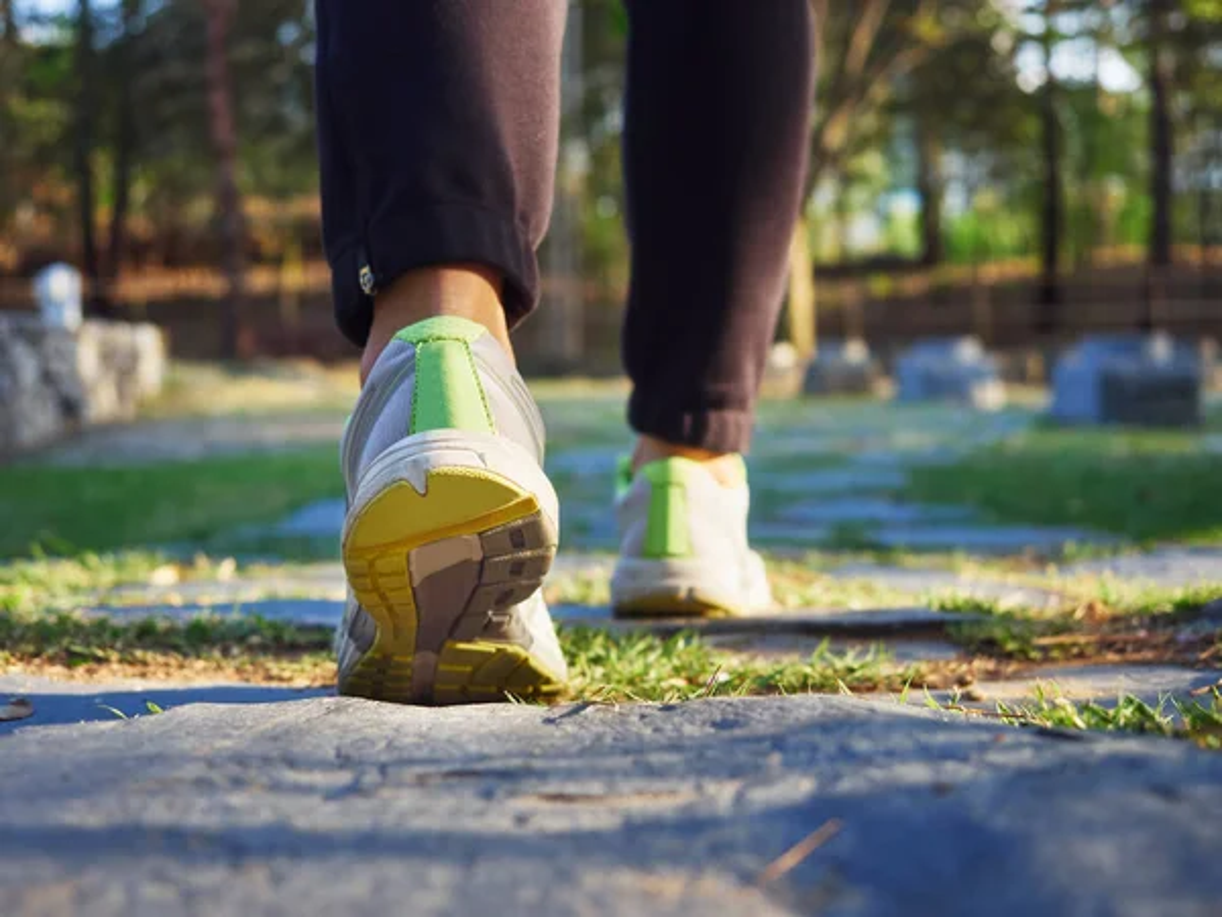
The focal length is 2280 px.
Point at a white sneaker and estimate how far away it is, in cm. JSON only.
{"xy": [447, 526], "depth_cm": 106.3}
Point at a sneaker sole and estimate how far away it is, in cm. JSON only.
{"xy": [447, 587], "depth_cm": 108.2}
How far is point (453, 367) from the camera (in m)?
1.118
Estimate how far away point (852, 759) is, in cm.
90.9
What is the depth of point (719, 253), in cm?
140.8
